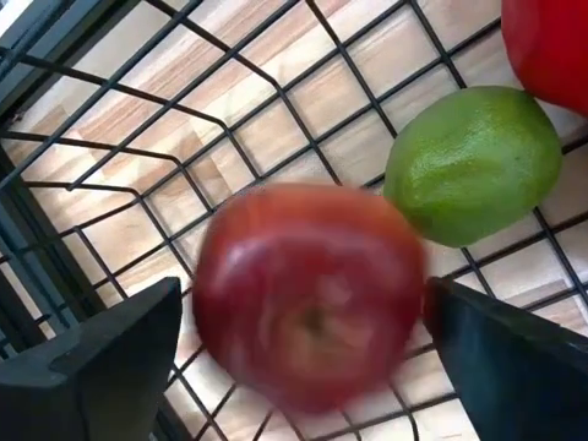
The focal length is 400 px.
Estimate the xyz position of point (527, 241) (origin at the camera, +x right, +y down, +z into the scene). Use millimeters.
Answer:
(89, 8, 156)

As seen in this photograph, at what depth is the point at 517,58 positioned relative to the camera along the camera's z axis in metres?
0.10

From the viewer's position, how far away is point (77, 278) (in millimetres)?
204

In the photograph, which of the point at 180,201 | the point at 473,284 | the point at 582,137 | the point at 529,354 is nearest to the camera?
the point at 529,354

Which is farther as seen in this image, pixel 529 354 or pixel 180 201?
pixel 180 201

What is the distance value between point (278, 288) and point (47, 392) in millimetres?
51

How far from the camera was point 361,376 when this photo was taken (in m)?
0.10

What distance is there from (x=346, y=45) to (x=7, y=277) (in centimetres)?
21.7

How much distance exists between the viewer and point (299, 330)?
0.09 metres

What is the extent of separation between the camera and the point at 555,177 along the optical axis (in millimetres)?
118

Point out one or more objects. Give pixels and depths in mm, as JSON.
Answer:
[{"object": "red apple", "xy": [310, 294], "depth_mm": 92}]

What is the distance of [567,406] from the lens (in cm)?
6.4

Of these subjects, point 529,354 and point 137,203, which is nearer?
point 529,354

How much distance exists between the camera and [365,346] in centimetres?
9.5

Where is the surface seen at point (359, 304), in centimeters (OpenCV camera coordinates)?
(1.5, 1.9, 9.2)

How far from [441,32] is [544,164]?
62 mm

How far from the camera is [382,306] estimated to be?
0.09 m

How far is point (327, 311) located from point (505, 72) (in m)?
0.11
